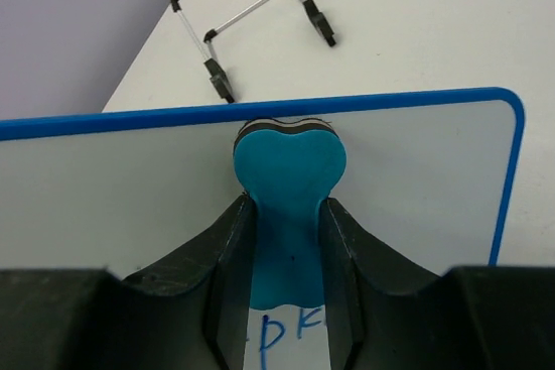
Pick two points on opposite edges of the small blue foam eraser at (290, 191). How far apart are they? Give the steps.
Physical size ≈ 6.8 cm
Edge pixels: (289, 124), (292, 304)
Size in the image = √((292 − 289)² + (304 − 124)²) = 180 px
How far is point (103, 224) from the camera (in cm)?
15.9
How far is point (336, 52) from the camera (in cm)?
47.2
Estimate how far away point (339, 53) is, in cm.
46.9
